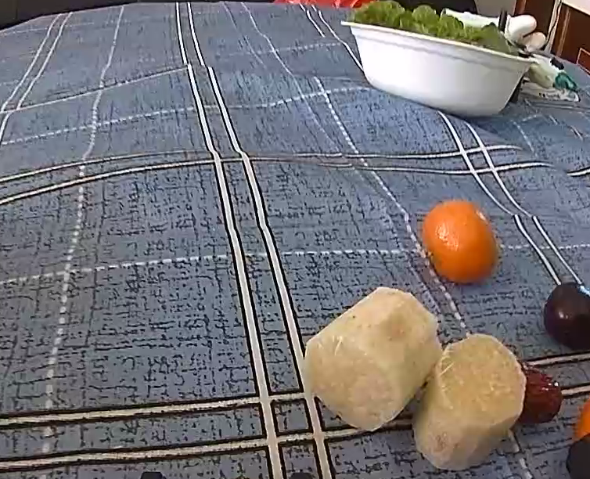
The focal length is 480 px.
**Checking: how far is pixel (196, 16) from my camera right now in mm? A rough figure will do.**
539 mm

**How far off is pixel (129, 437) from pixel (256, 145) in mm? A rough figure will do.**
191 mm

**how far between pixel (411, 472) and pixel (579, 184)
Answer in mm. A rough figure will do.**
245 mm

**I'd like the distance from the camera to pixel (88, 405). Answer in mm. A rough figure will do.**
136 mm

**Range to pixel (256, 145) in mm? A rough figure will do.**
280 mm

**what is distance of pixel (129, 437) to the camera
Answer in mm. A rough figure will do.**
130 mm

